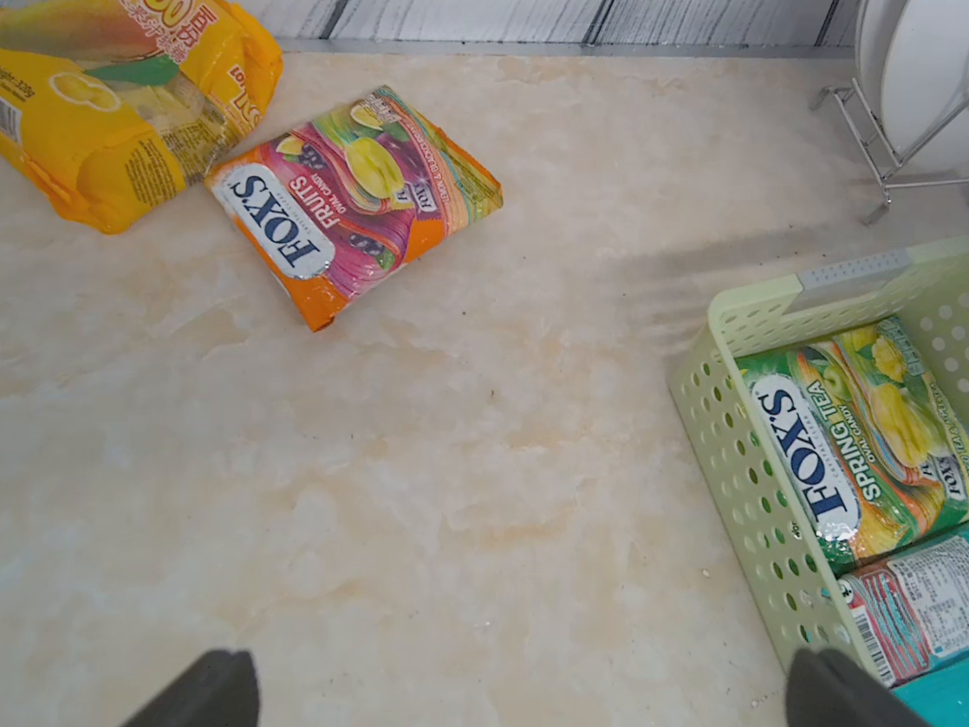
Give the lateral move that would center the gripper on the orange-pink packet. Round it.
Left by 10 cm

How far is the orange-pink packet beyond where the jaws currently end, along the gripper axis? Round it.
31 cm

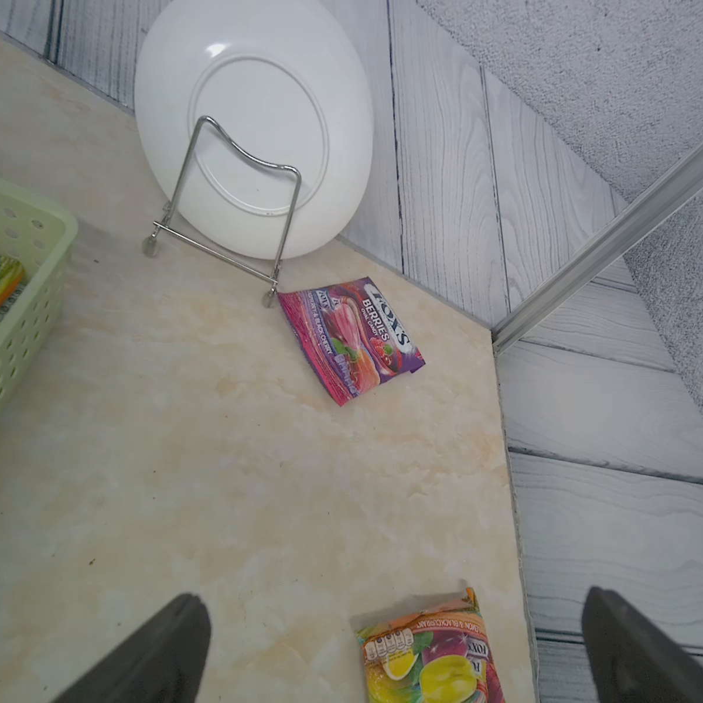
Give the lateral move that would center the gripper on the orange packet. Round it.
Right by 2 cm

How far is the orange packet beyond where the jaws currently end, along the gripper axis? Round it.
12 cm

